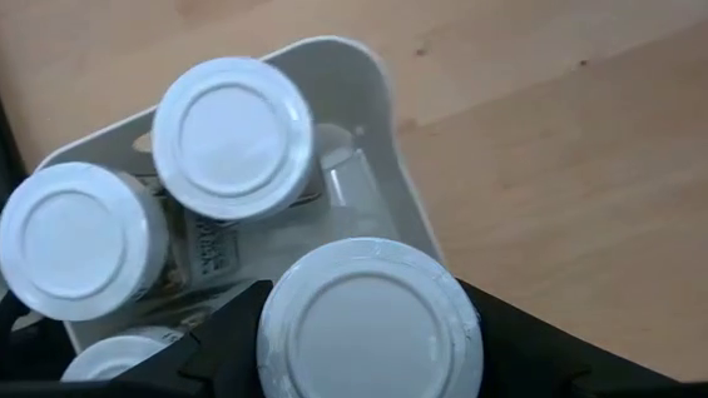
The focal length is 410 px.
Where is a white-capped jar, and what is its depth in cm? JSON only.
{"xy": [367, 341], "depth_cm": 7.6}
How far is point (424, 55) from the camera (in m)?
0.215
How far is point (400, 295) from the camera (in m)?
0.078
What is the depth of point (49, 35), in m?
0.221
